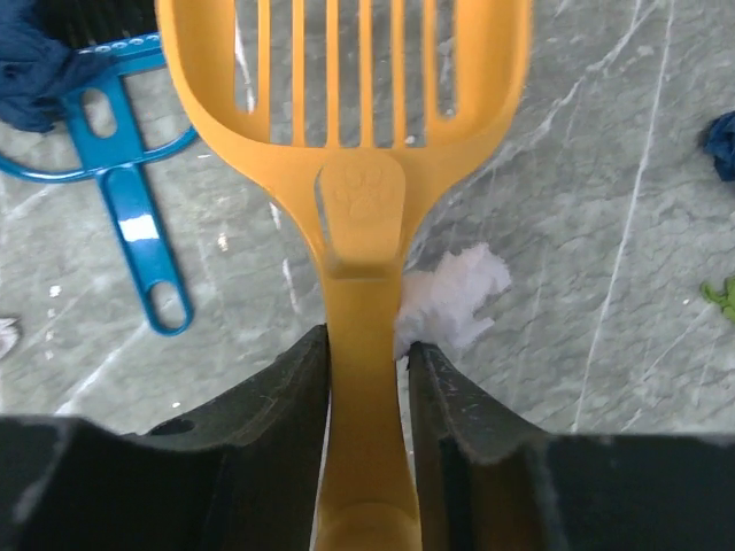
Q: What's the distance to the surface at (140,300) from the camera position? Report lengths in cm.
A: Looks like 22.7 cm.
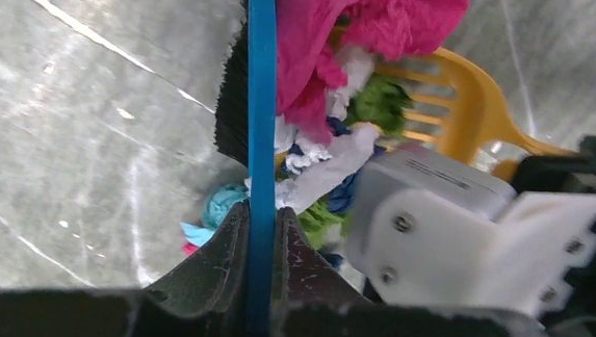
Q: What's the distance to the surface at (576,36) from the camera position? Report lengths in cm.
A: Looks like 26.1 cm.
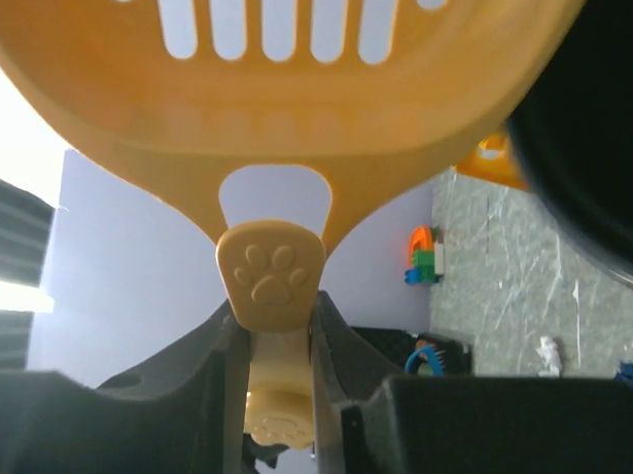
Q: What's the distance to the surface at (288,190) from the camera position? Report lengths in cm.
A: Looks like 106.8 cm.
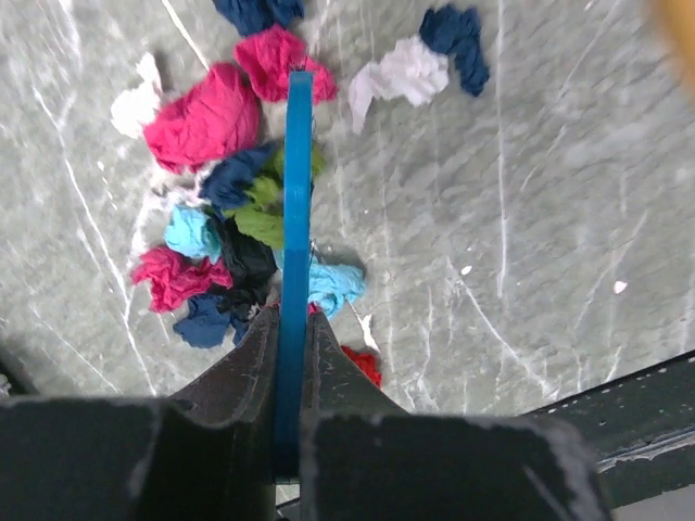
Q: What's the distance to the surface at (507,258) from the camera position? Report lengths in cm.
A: Looks like 33.0 cm.
